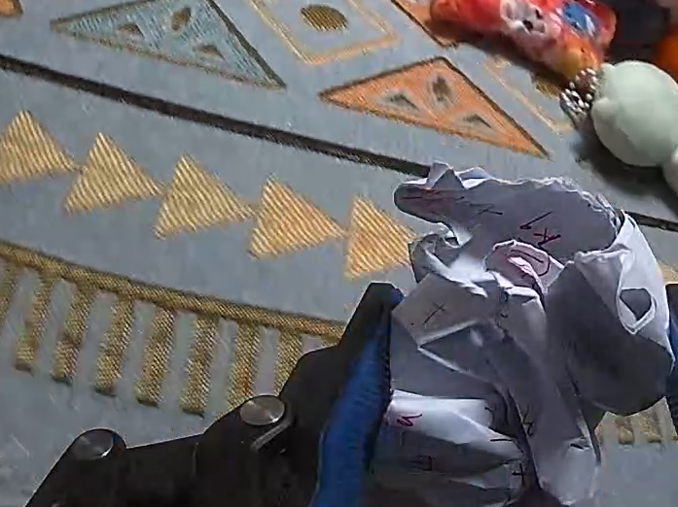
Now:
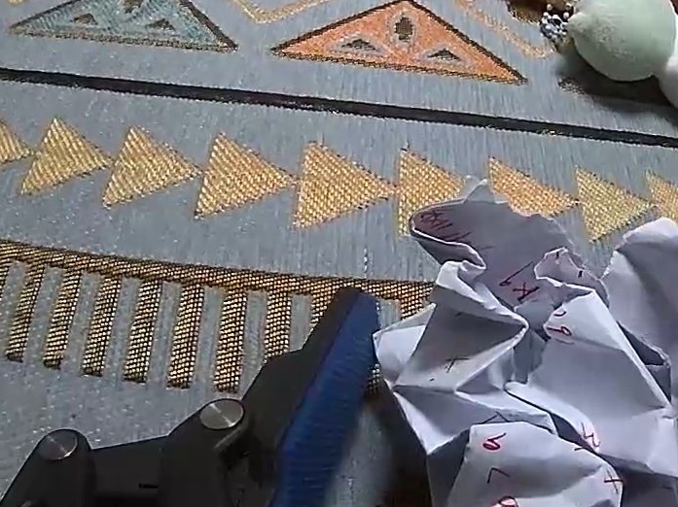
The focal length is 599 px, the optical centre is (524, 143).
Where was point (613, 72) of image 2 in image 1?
[626, 157]
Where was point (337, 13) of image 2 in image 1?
[379, 64]
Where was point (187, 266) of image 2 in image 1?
[243, 305]
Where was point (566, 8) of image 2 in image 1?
[590, 90]
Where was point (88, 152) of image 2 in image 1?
[137, 174]
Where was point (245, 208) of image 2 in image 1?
[298, 254]
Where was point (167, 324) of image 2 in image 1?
[224, 361]
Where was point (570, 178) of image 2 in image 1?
hidden
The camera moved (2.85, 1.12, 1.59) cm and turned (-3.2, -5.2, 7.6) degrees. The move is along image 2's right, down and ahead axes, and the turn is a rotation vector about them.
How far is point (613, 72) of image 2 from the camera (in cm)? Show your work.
Match in image 1: (626, 157)
Lens distortion: small
With the camera's turn undone = (626, 157) rotated by (3.2, 5.2, -7.6) degrees = (682, 106)
Shift in x = 682 - 613 = 69 px
Pixels from centre = 682 - 524 = 158 px
Depth = (focal length × move right - pixels from centre × move ahead) / shift = (599 × 2.85 - 158 × 1.59) / 69 = (1707.15 - 251.22) / 69 = 1455.93 / 69 = 21.1 cm
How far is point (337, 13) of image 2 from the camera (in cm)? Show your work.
Match in image 1: (379, 64)
Lens distortion: too large to triangulate
Estimated depth ≈ 20.3 cm
